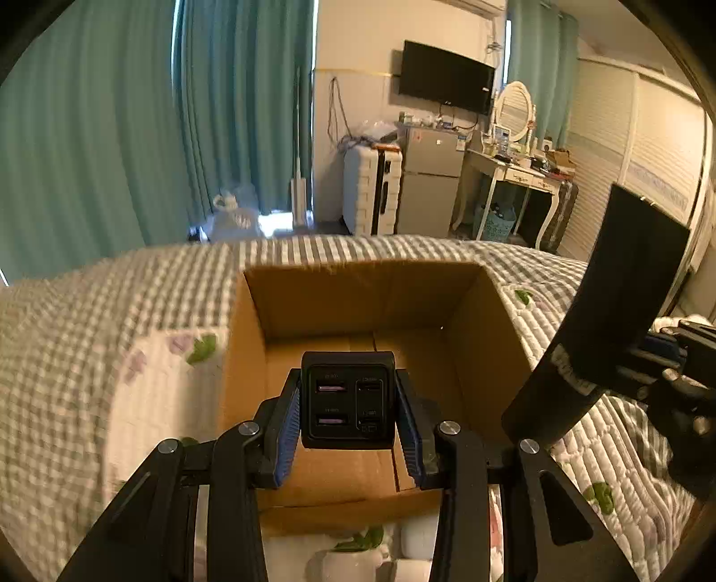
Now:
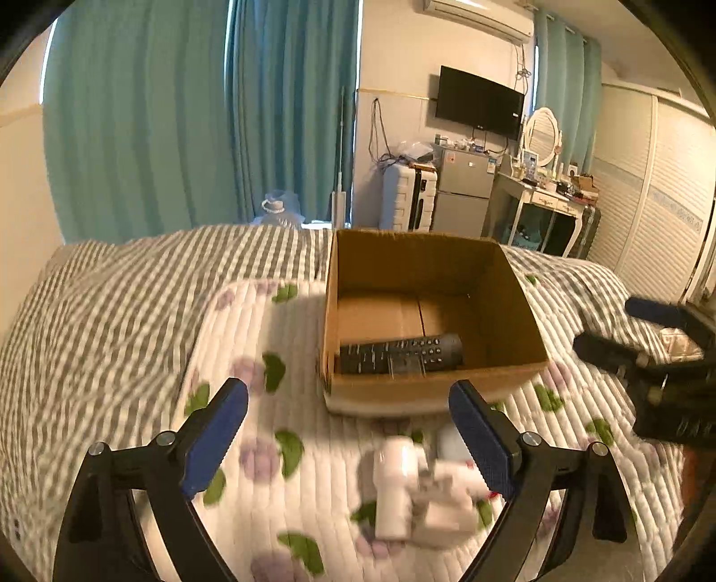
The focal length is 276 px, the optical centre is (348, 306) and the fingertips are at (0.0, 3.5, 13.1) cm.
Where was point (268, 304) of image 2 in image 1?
[183, 366]
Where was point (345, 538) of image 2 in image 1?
out of view
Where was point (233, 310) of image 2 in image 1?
[145, 380]
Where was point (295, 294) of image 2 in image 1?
[214, 349]
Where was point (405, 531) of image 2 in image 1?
out of view
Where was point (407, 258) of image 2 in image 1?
[354, 293]
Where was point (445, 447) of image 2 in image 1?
[411, 542]
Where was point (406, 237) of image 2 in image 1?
[348, 269]
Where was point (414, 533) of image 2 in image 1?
out of view
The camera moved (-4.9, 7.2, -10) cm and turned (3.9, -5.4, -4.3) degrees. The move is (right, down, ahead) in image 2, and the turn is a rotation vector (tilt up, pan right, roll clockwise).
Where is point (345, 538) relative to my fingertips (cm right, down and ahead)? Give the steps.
In image 1: out of view, so can't triangulate
Depth ≈ 17.8 cm
Right of the camera ≈ -0.3 cm
Down from the camera ≈ 20.4 cm
From the fingertips = (right, down, depth) - fingertips = (-0.3, 20.4, 17.8) - (0.0, 3.5, 13.1) = (-0.3, 16.9, 4.7) cm
Between the fingers? no
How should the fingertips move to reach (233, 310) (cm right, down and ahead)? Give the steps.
In image 1: (145, 380)
Lens distortion: too large to triangulate
Depth ≈ 33.9 cm
Right of the camera ≈ -15.0 cm
Down from the camera ≈ 0.5 cm
From the fingertips = (right, down, depth) - fingertips = (-15.0, 0.5, 33.9) - (0.0, 3.5, 13.1) = (-15.0, -3.0, 20.8) cm
Between the fingers? no
